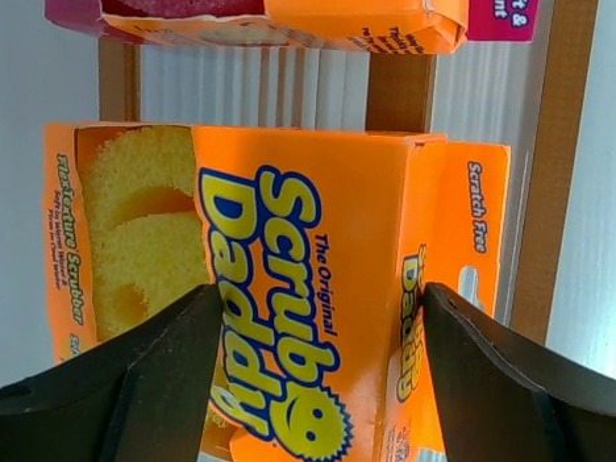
Give the depth of the spot at pixel <88, 211> relative to the camera. A rough figure will do.
17 centimetres
Looking at this photo, what's the depth of the spot at pixel <607, 349>? A rough figure will do.
28 centimetres
Estimate the camera's range to the spot at pixel <429, 378>. A rough figure will do.
16 centimetres
What's the depth to the spot at pixel <325, 100>? A rough figure will do.
31 centimetres
What's the depth to the spot at pixel <382, 237>? A rough figure will do.
12 centimetres
What is the Euclidean distance between the spot at pixel <607, 349> and the spot at pixel <145, 341>? A rough figure will do.
27 centimetres
Estimate depth: the spot at pixel <145, 341>. A rough figure will do.
10 centimetres
